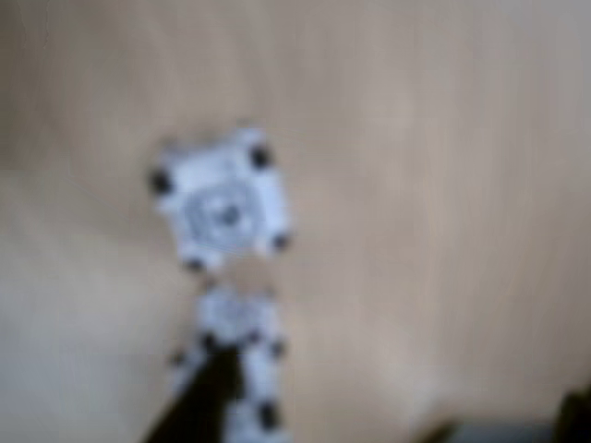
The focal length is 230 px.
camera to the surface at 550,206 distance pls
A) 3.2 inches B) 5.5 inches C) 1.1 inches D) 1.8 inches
B)
